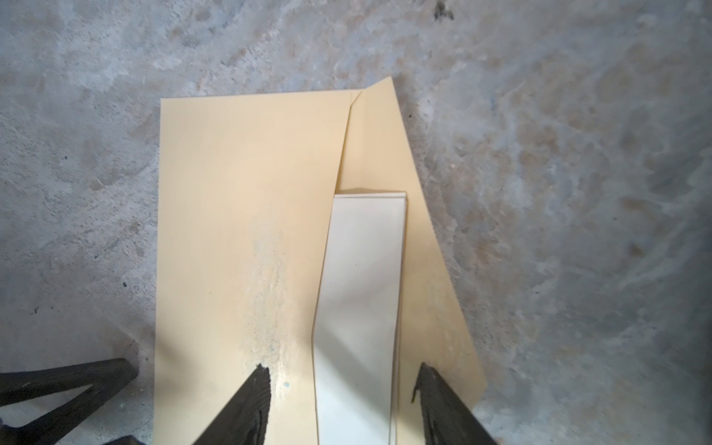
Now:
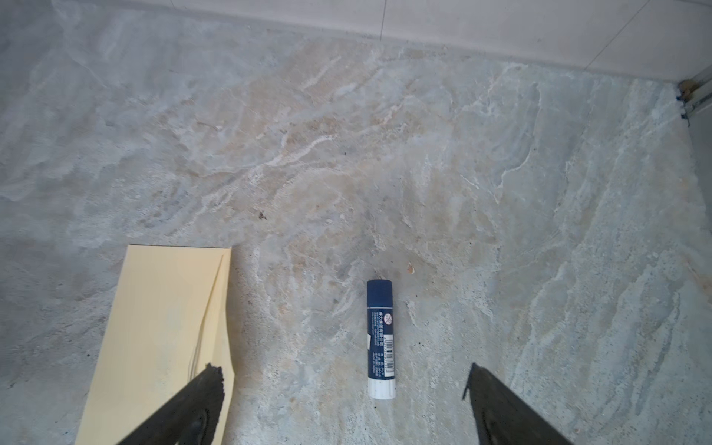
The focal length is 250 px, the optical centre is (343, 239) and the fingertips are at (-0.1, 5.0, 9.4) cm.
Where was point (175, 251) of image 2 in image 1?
[246, 102]
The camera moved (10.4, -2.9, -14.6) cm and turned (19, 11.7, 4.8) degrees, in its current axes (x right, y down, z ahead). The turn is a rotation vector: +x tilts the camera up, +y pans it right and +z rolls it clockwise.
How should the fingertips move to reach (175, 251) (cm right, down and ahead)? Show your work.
Same point in image 1: (246, 102)
Lens distortion: small, but non-square pixels can throw off triangulation
Estimated depth ≈ 27.4 cm
Right of the camera = (x - centre x) * depth / focal length = (175 - 343) * 27.4 / 250 = -18.4 cm
Down from the camera = (y - centre y) * depth / focal length = (251 - 239) * 27.4 / 250 = 1.3 cm
From the fingertips = (right, down, depth) - fingertips = (-18.4, 1.3, 27.4) - (-0.1, 5.0, 9.4) = (-18.3, -3.7, 18.0) cm
Would the fingertips close on that exact spot? no
